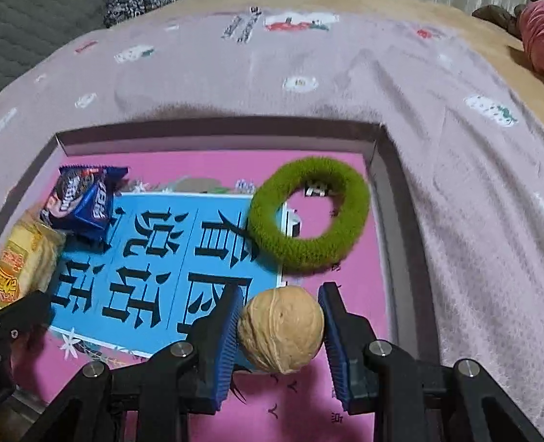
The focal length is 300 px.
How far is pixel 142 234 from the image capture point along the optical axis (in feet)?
0.617

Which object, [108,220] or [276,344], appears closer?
[276,344]

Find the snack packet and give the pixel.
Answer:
(17,258)

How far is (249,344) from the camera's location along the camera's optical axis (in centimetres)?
9.5

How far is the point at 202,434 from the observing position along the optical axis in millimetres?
114

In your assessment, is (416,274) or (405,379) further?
(416,274)

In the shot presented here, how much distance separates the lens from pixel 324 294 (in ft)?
0.348

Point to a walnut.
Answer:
(279, 329)

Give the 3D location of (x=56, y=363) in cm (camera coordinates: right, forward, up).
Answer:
(-13.2, 13.1, -8.7)

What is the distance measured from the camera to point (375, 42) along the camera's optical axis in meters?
0.384

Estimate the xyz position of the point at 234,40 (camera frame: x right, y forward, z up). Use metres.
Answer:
(-0.061, 0.399, 0.278)

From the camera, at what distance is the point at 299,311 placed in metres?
0.096

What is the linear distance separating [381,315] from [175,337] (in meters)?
0.111

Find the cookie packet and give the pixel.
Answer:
(83, 201)

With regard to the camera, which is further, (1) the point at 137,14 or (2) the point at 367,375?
(1) the point at 137,14

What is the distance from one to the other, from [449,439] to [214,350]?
0.067 m

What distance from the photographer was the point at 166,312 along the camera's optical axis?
0.155m

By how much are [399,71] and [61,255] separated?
396 mm

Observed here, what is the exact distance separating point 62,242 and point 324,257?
0.566 feet

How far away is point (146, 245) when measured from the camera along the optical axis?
18.2 cm
